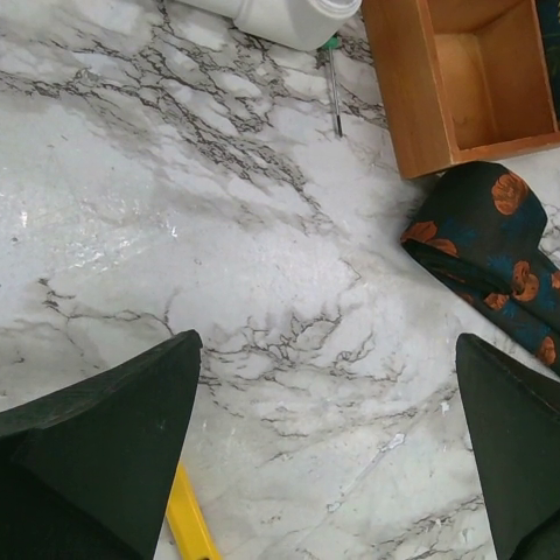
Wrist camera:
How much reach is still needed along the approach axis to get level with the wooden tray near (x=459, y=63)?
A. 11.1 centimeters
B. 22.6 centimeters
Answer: B
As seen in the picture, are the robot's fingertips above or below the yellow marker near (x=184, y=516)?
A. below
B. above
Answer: B
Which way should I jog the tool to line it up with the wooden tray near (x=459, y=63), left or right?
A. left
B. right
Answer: B
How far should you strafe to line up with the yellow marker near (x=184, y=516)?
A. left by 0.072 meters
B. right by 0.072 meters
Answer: A
